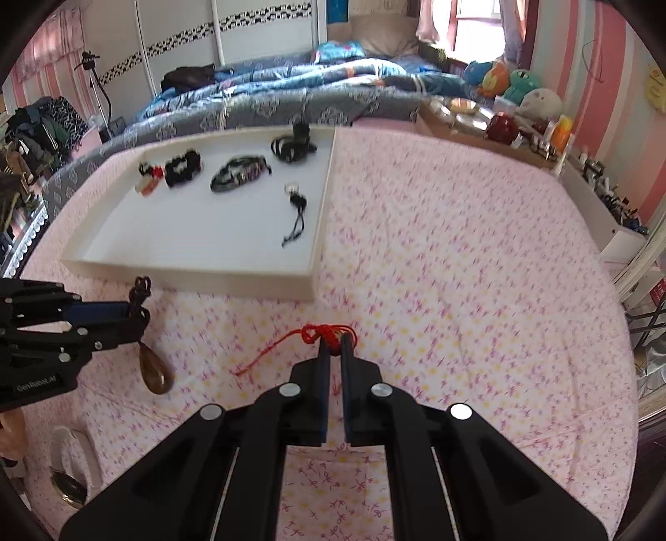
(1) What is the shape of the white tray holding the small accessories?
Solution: The white tray is rectangular, with low raised sides.
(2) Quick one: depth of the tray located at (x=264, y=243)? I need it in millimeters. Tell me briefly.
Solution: Estimated at 220 mm.
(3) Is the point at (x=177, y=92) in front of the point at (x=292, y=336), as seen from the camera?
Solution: No.
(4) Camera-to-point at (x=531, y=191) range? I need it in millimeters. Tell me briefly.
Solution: 284 mm or so.
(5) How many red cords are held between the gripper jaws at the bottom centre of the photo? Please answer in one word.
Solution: One
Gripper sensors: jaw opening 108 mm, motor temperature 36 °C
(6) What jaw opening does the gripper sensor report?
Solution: 108 mm
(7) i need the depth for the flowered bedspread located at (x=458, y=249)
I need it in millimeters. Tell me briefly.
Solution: About 218 mm.
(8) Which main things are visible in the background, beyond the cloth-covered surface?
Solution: Bed, pillows, plush toys, window, striped wall
